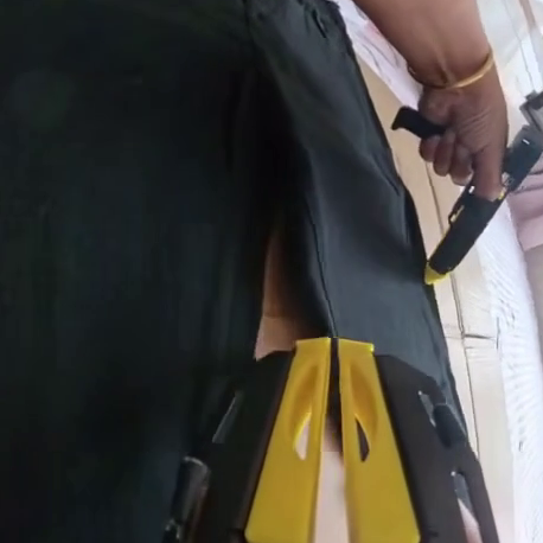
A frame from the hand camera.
Query: Estimate the camera's range to the point at column 181, row 331. Report lengths in mm. Digits only.
Result: 158
Query: What's the range from the camera to the point at column 103, row 128? Report lengths in mm. Digits only.
Result: 161
Query: Please determine how far apart the point at column 180, row 259 and the point at column 472, row 414 are. Report lengths in mm. Digits only.
Result: 495
